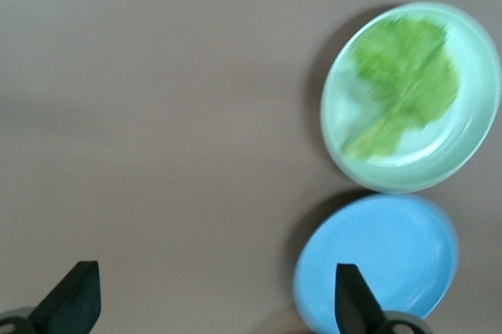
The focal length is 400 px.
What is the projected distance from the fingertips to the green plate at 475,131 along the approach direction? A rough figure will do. 29 cm
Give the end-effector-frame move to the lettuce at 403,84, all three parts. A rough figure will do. 18 cm right / 9 cm up / 27 cm forward
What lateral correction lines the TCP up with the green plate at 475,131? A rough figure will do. 27 cm right
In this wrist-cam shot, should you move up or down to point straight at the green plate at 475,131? Up
